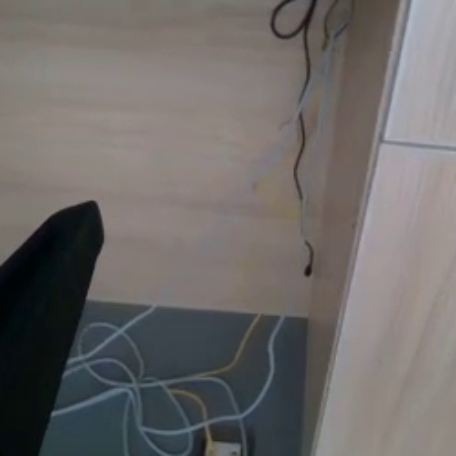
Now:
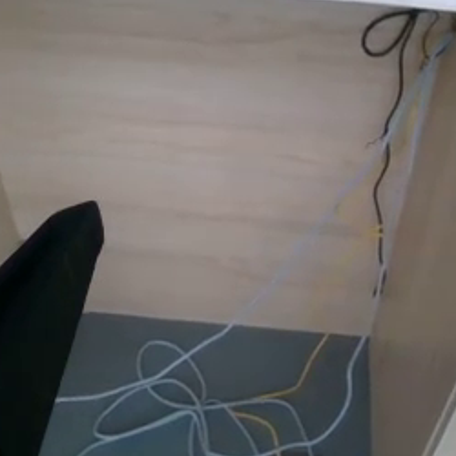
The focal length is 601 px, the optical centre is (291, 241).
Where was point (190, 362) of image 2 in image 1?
[130, 342]
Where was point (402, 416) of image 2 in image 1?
[313, 384]
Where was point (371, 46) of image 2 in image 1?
[279, 28]
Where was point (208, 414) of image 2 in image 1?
[144, 392]
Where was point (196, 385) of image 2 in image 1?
[134, 364]
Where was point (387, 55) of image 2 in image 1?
[294, 37]
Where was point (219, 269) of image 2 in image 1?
[156, 250]
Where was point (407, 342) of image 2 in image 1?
[319, 312]
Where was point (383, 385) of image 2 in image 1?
[309, 360]
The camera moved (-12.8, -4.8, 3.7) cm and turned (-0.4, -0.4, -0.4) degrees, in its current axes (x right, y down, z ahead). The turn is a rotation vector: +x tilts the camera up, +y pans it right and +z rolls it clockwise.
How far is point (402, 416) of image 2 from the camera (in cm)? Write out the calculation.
Same point in image 1: (313, 384)
Lens distortion: small
Without the rotation = (313, 384) rotated by (0.4, 0.4, 0.4) degrees = (316, 380)
Shift in x = 316 − 402 = -86 px
Pixels from centre = 316 − 291 = 25 px
Depth = (focal length × move right − pixels from centre × move ahead) / shift = (601 × (-12.8) − 25 × 3.7) / (-86) = (-7692.8 − 92.5) / (-86) = -7785.3 / (-86) = 90.5 cm
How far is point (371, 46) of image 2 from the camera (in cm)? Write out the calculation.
Same point in image 1: (279, 28)
Lens distortion: small
Without the rotation = (279, 28) rotated by (0.4, 0.4, 0.4) degrees = (285, 23)
Shift in x = 285 − 371 = -86 px
Pixels from centre = 285 − 291 = -6 px
Depth = (focal length × move right − pixels from centre × move ahead) / shift = (601 × (-12.8) − (-6) × 3.7) / (-86) = (-7692.8 − (-22.2)) / (-86) = -7670.6 / (-86) = 89.2 cm
